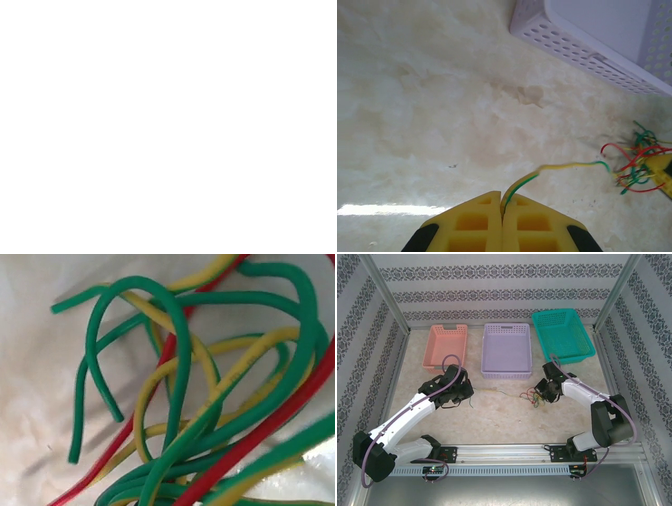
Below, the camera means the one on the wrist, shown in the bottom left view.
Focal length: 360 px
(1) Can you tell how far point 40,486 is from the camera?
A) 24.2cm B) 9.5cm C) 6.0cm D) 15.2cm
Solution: D
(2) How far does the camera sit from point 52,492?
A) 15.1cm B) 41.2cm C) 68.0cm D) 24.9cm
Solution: A
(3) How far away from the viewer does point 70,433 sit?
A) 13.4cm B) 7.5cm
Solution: A
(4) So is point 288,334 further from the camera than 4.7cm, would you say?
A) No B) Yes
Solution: B
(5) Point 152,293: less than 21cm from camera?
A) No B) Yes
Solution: B
